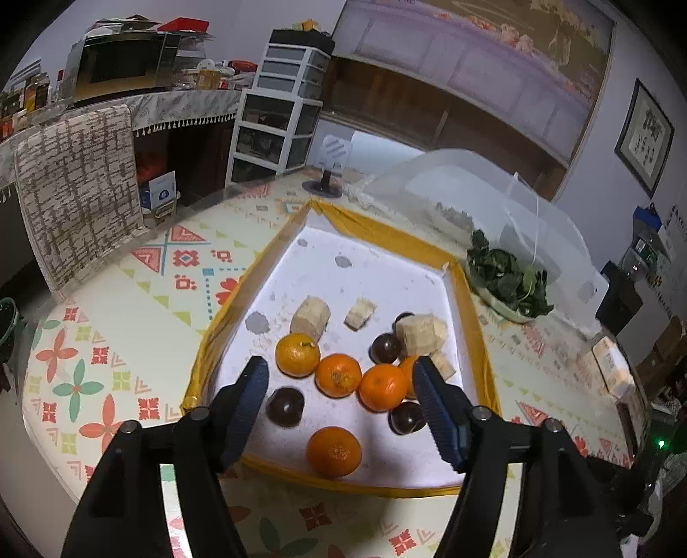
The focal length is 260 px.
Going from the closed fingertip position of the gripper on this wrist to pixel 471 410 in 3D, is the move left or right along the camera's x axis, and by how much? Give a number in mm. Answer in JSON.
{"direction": "right", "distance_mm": 43}

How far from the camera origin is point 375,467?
157mm

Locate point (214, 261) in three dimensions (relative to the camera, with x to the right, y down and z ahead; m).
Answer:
(-0.138, -0.033, 0.263)

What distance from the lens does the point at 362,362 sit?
225 millimetres

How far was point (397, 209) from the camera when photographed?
0.504 meters

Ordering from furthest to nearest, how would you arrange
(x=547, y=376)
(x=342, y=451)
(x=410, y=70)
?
1. (x=410, y=70)
2. (x=547, y=376)
3. (x=342, y=451)

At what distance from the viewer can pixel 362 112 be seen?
1352 mm

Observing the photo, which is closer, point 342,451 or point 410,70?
point 342,451

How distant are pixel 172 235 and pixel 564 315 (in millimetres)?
753

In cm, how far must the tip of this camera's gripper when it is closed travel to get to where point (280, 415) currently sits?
6.4

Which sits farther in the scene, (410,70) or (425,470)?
(410,70)

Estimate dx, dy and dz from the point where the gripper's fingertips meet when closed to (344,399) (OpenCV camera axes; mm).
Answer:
(2, 49, 62)

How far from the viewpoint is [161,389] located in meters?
0.149

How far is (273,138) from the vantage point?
1224 mm

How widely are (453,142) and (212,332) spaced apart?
62.44 inches

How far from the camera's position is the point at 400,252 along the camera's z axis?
0.371 m

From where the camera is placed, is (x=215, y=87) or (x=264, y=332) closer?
(x=264, y=332)

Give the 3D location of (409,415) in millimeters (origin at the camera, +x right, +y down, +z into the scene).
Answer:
(50, 91, 173)

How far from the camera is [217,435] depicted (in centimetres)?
6.4

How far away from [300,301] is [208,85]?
4.524ft

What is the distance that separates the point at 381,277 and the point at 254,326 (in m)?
0.174

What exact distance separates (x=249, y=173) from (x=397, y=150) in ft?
3.084

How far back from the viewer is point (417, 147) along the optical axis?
1302 millimetres

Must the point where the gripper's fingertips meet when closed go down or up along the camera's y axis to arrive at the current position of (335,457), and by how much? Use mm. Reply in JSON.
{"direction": "down", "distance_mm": 63}

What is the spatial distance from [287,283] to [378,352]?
0.385 feet

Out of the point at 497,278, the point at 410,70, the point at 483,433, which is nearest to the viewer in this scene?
the point at 483,433

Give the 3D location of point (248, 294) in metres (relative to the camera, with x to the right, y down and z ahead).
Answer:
(-0.080, 0.003, 0.218)
